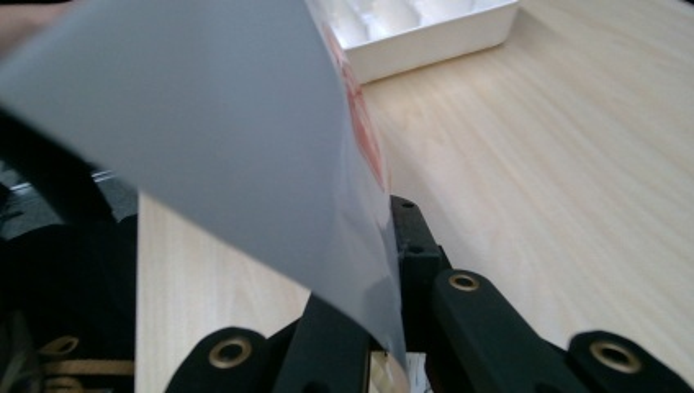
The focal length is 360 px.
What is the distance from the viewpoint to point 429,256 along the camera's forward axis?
0.254 ft

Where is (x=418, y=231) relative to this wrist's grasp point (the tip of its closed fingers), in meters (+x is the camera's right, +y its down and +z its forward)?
(0.009, 0.002, -0.023)

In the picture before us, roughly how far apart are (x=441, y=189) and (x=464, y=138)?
0.059 metres

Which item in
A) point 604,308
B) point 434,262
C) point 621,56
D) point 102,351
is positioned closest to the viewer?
point 434,262

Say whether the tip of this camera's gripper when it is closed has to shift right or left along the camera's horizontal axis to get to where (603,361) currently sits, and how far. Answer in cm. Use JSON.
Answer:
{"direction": "right", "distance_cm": 3.0}

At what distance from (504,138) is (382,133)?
0.104 metres

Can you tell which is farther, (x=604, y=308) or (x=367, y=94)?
(x=367, y=94)

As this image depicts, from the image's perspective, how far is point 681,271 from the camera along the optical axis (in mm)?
218

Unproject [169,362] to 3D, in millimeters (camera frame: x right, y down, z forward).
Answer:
(-109, 103, 218)

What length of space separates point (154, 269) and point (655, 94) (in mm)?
437

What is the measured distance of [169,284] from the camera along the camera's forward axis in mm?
251

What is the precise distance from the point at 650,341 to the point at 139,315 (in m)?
0.311

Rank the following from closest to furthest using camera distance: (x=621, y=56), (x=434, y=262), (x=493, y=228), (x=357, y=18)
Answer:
(x=434, y=262), (x=493, y=228), (x=621, y=56), (x=357, y=18)

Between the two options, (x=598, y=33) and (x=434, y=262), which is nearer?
(x=434, y=262)

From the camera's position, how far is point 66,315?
312 millimetres

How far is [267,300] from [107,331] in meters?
0.182

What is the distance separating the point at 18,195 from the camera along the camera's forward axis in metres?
1.254

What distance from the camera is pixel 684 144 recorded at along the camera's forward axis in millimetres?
273

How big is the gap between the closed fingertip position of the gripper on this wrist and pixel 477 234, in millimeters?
160

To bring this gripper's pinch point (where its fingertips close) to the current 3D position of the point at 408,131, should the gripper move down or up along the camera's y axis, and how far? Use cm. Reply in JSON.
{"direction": "up", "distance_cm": 6.4}

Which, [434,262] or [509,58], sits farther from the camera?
[509,58]

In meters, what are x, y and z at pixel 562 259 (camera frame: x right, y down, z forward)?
(0.140, 0.041, 0.230)

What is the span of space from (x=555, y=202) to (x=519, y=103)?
10.9cm

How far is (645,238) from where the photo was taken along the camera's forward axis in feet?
0.762

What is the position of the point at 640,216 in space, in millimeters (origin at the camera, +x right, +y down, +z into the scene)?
(202, 14, 242)

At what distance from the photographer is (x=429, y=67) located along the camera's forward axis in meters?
0.367

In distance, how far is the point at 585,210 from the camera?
250mm
